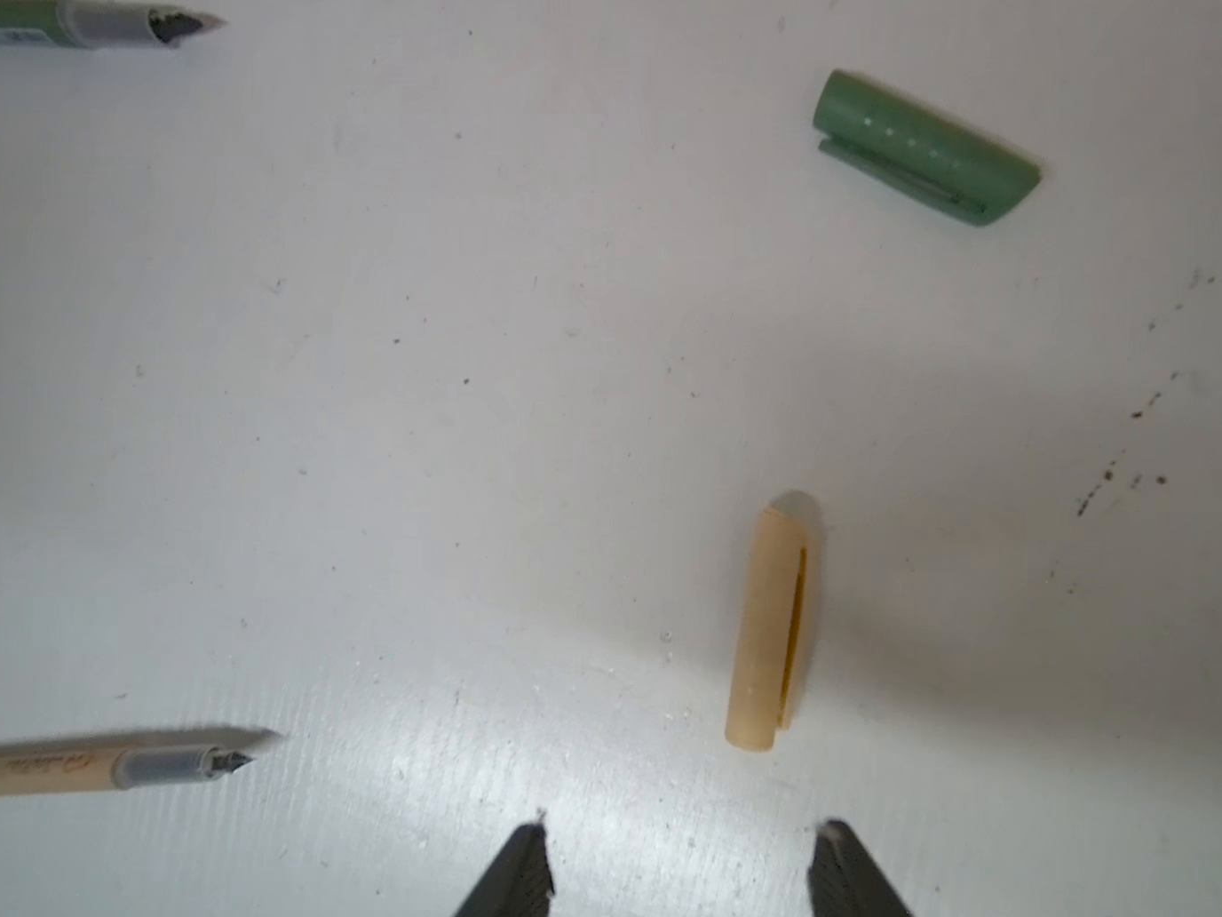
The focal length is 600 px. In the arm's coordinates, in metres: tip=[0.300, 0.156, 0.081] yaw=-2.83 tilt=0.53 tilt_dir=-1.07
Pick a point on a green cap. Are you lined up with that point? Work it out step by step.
Green cap: pixel (956, 171)
Spot straight below the gripper: (700, 726)
Error right in the image ~ 0.066 m
Error up in the image ~ 0.133 m
Image right, in the arm's axes = (cos(yaw), sin(yaw)) = (cos(-2.83), sin(-2.83)) = (-0.952, -0.307)
Image up, in the arm's axes = (-sin(yaw), cos(yaw)) = (0.307, -0.952)
Move = error right * image right + error up * image up = 0.066 * (-0.952, -0.307) + 0.133 * (0.307, -0.952) = (-0.022, -0.147) m
Goal = tip + move = (0.300, 0.156) + (-0.022, -0.147) = (0.278, 0.009) m
Distance to move = sqrt((-0.022)**2 + (-0.147)**2) = 0.149 m
Lined up (within 0.02 m)? 0.149 >= 0.02, so no
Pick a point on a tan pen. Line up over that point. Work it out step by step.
Tan pen: pixel (75, 768)
Spot straight below the gripper: (700, 726)
Error right in the image ~ -0.186 m
Error up in the image ~ -0.015 m
Image right, in the arm's axes = (cos(yaw), sin(yaw)) = (cos(-2.83), sin(-2.83)) = (-0.952, -0.307)
Image up, in the arm's axes = (-sin(yaw), cos(yaw)) = (0.307, -0.952)
Move = error right * image right + error up * image up = -0.186 * (-0.952, -0.307) + (-0.015) * (0.307, -0.952) = (0.172, 0.071) m
Goal = tip + move = (0.300, 0.156) + (0.172, 0.071) = (0.472, 0.227) m
Distance to move = sqrt(0.172**2 + 0.071**2) = 0.186 m
Lined up already (within 0.02 m)? 0.186 >= 0.02, so no
